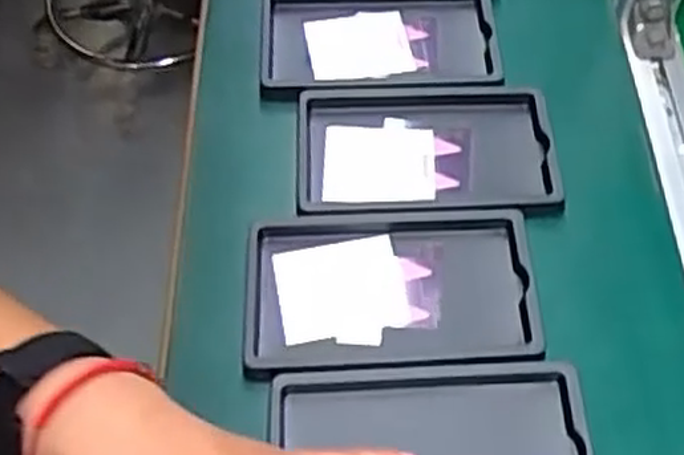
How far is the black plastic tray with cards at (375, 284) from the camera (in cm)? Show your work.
Opposite edges: (246, 300), (533, 280)
Actual size ≈ 16.1 cm
Size in the image = √((533 − 246)² + (300 − 280)²) = 288 px
Focal length ≈ 900 px
Depth = focal length × actual size ÷ size in the image = 900 × 16.1 ÷ 288 = 50.3 cm
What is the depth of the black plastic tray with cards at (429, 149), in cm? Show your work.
Opposite edges: (297, 154), (555, 149)
Actual size ≈ 16.2 cm
Size in the image = √((555 − 297)² + (154 − 149)²) = 258 px
Depth = focal length × actual size ÷ size in the image = 900 × 16.2 ÷ 258 = 56.5 cm
